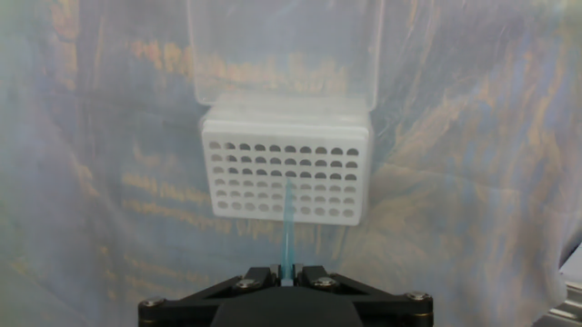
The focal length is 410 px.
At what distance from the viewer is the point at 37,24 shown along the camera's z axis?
0.31m

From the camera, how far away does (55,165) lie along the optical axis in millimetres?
380

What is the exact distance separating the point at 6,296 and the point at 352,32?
511 mm

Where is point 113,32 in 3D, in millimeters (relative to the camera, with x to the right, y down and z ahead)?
(-133, -94, 305)

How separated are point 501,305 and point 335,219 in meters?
0.23

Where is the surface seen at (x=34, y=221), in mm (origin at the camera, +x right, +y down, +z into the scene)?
(-266, 63, 422)

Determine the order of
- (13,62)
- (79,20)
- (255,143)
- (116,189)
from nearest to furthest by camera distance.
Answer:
(255,143), (79,20), (13,62), (116,189)

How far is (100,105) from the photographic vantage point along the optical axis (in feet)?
1.12

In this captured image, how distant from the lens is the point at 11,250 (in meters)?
0.45

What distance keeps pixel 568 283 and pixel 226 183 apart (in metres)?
0.33

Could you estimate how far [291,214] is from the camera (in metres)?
0.31

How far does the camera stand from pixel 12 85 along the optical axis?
0.34m

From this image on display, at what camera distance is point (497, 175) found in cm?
33.1

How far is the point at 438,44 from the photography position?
281 millimetres

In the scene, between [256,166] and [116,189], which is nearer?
[256,166]

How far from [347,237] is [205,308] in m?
0.29

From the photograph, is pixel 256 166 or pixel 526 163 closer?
pixel 256 166

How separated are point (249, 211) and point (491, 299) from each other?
26.5cm

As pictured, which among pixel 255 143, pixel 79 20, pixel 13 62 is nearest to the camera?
pixel 255 143

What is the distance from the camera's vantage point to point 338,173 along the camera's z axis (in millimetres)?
282

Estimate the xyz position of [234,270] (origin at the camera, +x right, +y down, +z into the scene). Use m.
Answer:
(-0.063, 0.116, 0.431)

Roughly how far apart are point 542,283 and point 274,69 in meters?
0.31

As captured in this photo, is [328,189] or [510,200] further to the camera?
[510,200]
